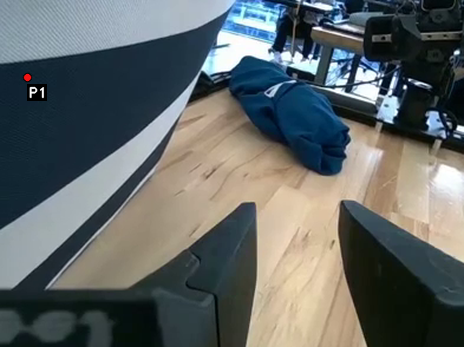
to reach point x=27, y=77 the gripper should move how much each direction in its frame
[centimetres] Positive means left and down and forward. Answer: 6.7, -4.1, -0.6
